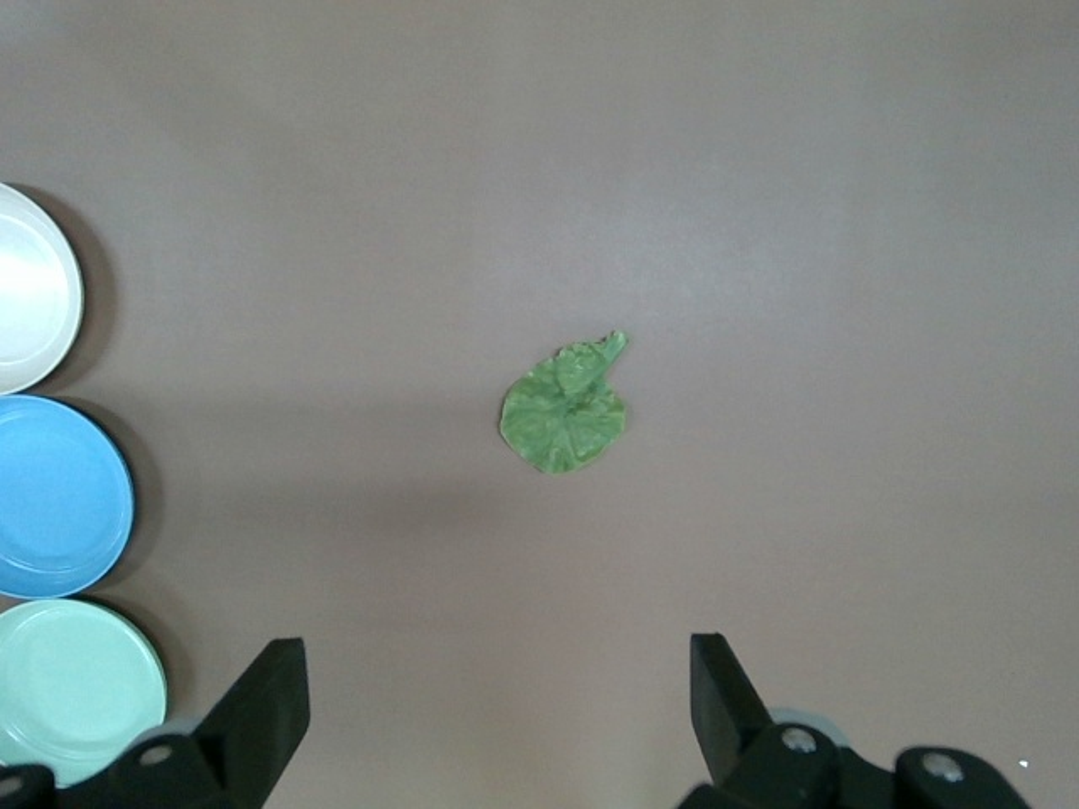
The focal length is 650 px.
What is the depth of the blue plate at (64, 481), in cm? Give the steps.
Real size ≈ 18.5 cm
Edge pixels: (66, 407), (66, 594)
Apparent size = 594 - 407 = 187 px
Depth = focal length × real size / apparent size = 650 × 18.5 / 187 = 64.3 cm
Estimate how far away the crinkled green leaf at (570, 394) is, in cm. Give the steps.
Real size ≈ 9.9 cm
Edge pixels: (543, 361), (611, 443)
Apparent size = √((611 - 543)² + (443 - 361)²) = 107 px
Depth = focal length × real size / apparent size = 650 × 9.9 / 107 = 60.1 cm
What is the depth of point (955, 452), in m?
0.62
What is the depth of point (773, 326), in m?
0.60
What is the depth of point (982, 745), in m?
0.66
